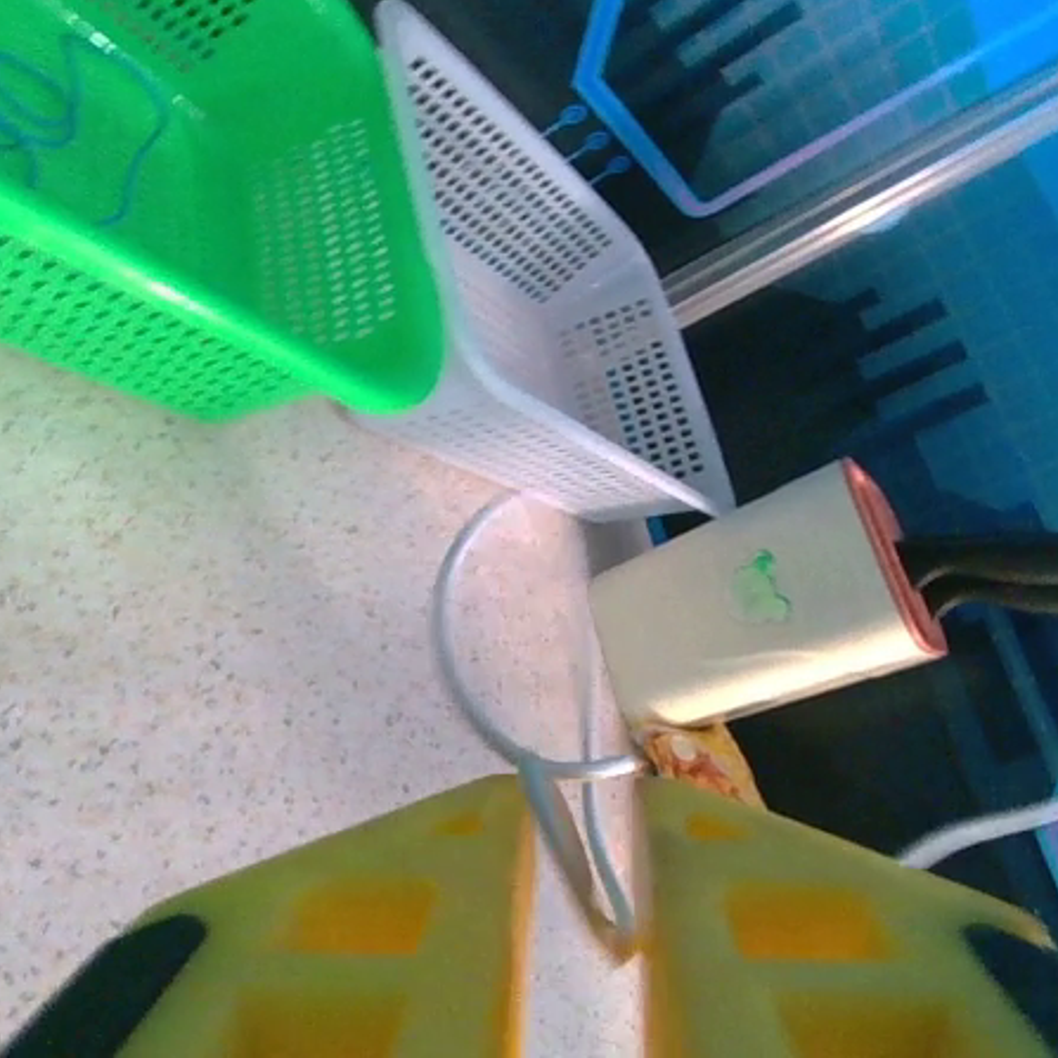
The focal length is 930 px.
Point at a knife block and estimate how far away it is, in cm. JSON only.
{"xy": [782, 602], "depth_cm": 58.3}
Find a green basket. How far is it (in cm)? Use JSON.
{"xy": [102, 140], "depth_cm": 41.1}
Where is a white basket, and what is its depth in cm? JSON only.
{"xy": [602, 408], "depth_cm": 74.8}
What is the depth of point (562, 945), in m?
0.465
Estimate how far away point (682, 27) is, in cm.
63.6
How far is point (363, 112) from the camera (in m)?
0.466
